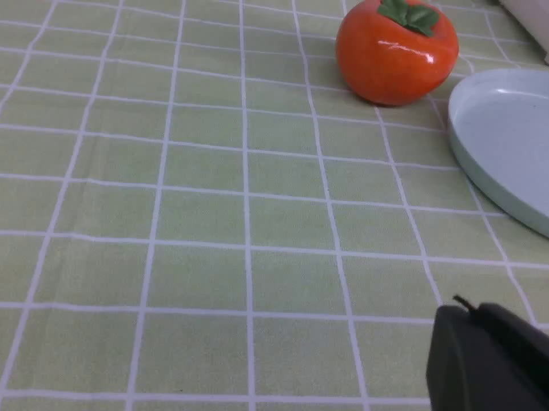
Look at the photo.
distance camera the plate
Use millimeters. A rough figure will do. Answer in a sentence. The image puts the plate at a depth of 362 millimeters.
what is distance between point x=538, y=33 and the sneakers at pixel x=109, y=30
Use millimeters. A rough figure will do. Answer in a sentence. This photo doesn't show any sneakers.
